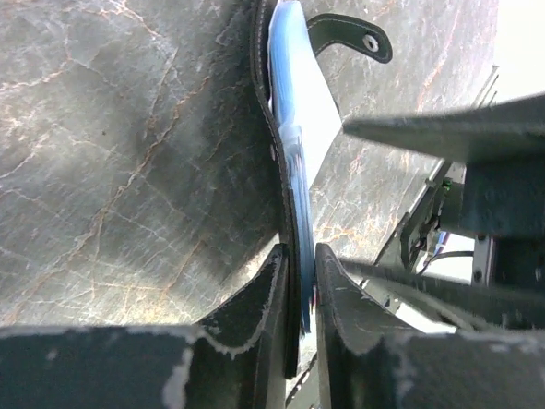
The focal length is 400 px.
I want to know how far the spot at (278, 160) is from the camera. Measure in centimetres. Roughly 14.1 centimetres.
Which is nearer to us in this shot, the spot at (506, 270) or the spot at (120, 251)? Pretty sure it's the spot at (120, 251).
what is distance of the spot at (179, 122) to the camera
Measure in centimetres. It's 16.0 centimetres away.
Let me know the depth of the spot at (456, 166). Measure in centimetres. About 49.4 centimetres.
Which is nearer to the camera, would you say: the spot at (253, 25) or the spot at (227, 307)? Closer: the spot at (227, 307)
